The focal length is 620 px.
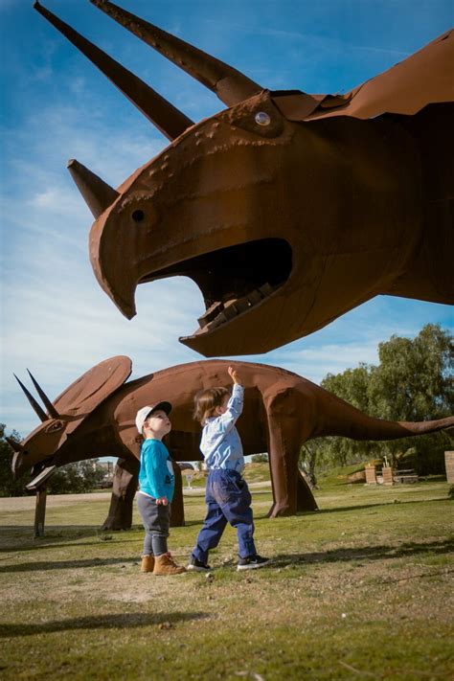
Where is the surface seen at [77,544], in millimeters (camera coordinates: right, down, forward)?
(-1749, 2381, 7258)

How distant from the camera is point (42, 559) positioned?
5.85 meters

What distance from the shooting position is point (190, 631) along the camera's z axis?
2621mm

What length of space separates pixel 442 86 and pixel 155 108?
139cm

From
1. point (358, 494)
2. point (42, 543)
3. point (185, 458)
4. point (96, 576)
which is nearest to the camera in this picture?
point (96, 576)

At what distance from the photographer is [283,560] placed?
4.57 meters

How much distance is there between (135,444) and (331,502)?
491 cm

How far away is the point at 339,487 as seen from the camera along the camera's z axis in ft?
77.8

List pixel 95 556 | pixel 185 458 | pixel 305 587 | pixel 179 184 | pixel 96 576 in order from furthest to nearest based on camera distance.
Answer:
pixel 185 458, pixel 95 556, pixel 96 576, pixel 305 587, pixel 179 184

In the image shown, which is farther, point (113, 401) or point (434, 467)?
point (434, 467)

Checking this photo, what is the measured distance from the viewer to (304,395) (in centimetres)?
930

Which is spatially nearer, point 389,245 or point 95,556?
point 389,245

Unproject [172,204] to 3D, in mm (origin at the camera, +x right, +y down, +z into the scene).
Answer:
(-226, -567, 2592)

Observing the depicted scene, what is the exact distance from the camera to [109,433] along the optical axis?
9.70 m

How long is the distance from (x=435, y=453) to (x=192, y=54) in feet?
85.5

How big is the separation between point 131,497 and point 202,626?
23.6 feet

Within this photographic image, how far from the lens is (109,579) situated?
4.38 metres

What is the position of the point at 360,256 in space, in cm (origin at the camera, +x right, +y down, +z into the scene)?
(61, -39, 285)

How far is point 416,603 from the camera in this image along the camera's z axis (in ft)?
9.32

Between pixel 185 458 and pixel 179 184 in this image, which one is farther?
pixel 185 458

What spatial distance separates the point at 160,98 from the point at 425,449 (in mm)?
25761

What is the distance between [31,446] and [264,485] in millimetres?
21298

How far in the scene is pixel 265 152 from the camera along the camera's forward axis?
8.80 ft
